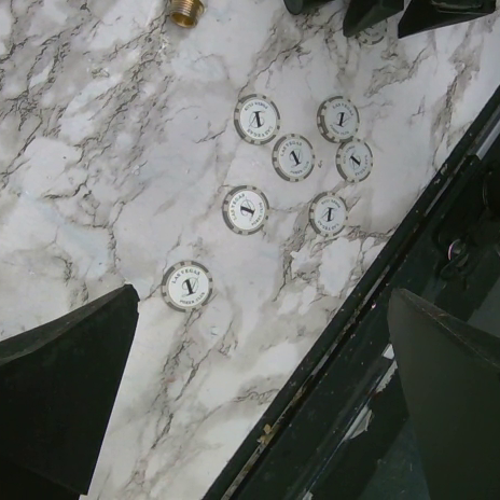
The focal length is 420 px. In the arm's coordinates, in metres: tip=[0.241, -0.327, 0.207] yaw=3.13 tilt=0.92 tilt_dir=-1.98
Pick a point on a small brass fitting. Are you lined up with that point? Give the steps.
Small brass fitting: pixel (184, 10)
Going straight down, the gripper lands at: (157, 260)
Error right in the picture ≈ 0.015 m
Error up in the picture ≈ 0.174 m
Picture right, in the arm's axes = (cos(yaw), sin(yaw)) = (cos(3.13), sin(3.13)) = (-1.000, 0.012)
Picture up, in the arm's axes = (-sin(yaw), cos(yaw)) = (-0.012, -1.000)
Move = error right × picture right + error up × picture up = 0.015 × (-1.000, 0.012) + 0.174 × (-0.012, -1.000) = (-0.017, -0.174) m
Target = tip + move = (0.241, -0.327) + (-0.017, -0.174) = (0.224, -0.501) m
Length of the move = √((-0.017)² + (-0.174)²) = 0.175 m
Lined up (within 0.02 m)? 0.175 ≥ 0.02, so no
